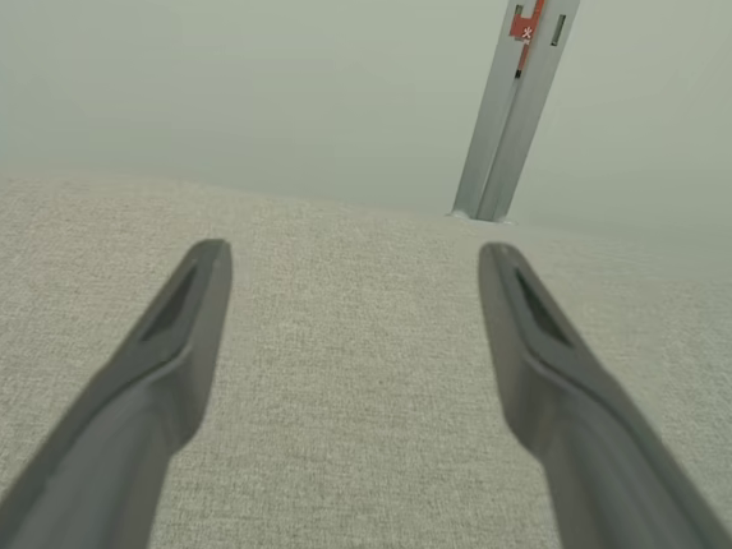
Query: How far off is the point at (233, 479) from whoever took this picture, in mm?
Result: 246 mm
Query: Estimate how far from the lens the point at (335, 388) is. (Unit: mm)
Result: 295 mm
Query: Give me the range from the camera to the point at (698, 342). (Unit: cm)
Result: 38.5 cm
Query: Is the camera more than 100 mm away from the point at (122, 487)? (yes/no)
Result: no
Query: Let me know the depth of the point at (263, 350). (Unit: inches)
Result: 12.1 in
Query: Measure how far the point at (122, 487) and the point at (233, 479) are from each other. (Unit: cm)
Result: 19.0 cm
